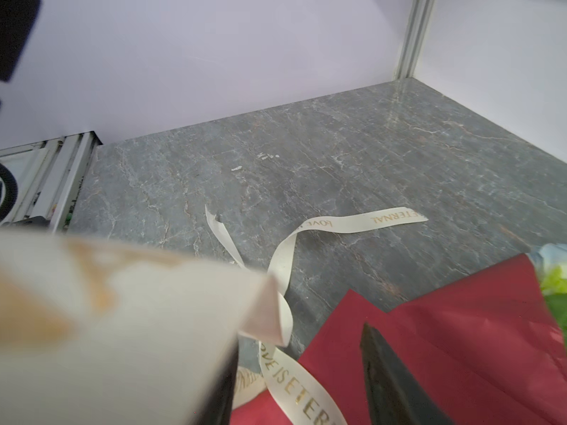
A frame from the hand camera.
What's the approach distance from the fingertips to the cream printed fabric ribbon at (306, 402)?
0.022 m

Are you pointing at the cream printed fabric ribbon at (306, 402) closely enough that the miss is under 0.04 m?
no

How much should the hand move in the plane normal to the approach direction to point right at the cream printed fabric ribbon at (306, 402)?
right by 0.006 m, then down by 0.088 m

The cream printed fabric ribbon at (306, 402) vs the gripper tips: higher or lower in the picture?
lower

